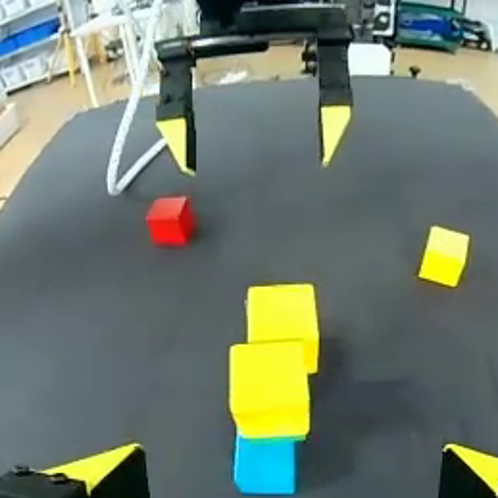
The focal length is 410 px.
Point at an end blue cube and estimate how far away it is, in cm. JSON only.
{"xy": [264, 462], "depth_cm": 19.2}
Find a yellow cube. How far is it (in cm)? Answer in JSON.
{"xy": [281, 312], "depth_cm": 17.4}
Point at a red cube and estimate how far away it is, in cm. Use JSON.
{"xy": [170, 218], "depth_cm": 31.5}
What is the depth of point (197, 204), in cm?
37.1
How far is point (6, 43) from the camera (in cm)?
256.7
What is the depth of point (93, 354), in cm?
26.6
